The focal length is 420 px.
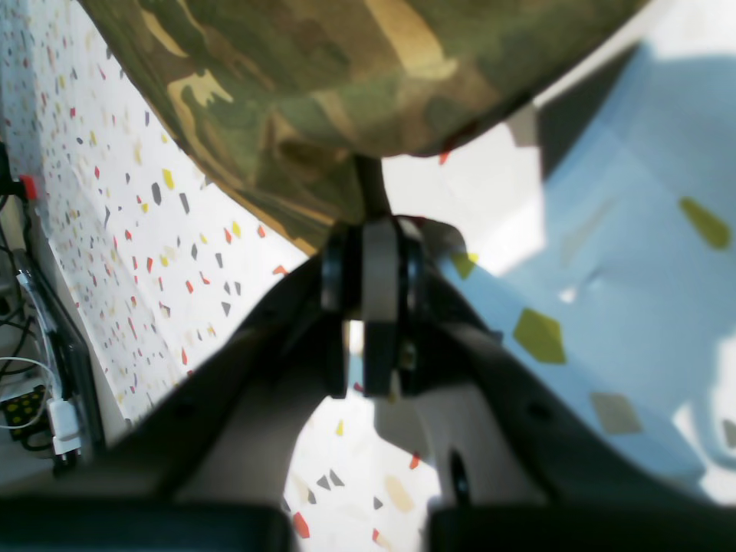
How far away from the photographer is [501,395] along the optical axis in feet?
0.21

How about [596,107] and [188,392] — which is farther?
[596,107]

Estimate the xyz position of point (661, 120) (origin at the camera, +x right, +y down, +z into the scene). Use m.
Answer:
(0.057, -0.030, 0.080)

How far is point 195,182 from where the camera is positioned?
226mm

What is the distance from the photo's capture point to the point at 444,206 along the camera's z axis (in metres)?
0.11

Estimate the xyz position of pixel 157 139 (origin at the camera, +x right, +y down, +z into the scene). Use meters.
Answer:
(-0.123, -0.080, 0.245)

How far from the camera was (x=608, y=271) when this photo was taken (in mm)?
93

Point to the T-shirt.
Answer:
[349, 83]

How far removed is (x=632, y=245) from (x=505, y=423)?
2.13 inches

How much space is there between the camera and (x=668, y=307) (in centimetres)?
8.7

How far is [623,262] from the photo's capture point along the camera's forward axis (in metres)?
0.09

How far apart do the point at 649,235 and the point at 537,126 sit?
0.03 metres

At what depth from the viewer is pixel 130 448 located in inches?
2.19

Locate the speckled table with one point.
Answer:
[125,253]

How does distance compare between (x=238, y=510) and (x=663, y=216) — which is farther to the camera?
(x=663, y=216)

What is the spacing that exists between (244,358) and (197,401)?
0.038 ft

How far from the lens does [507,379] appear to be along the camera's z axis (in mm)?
69

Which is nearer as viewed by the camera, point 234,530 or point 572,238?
point 234,530

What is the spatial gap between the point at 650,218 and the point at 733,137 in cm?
1.9
